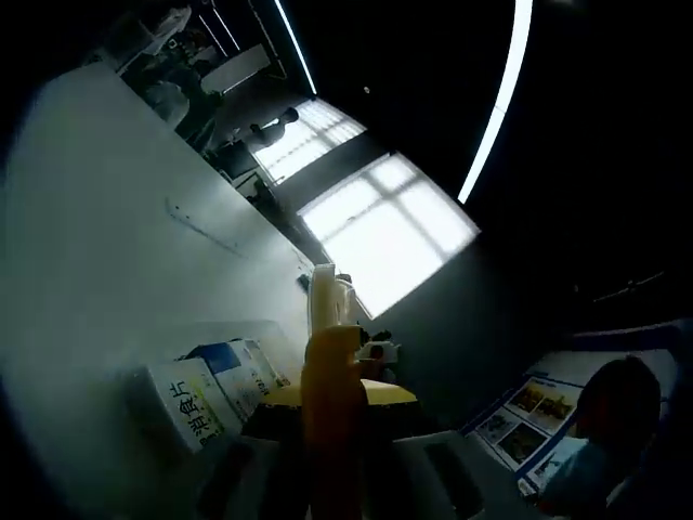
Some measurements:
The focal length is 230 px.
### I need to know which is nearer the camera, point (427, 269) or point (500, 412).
point (500, 412)

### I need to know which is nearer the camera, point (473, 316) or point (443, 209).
point (473, 316)

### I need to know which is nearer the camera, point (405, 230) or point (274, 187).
point (405, 230)

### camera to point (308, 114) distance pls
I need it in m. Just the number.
4.00

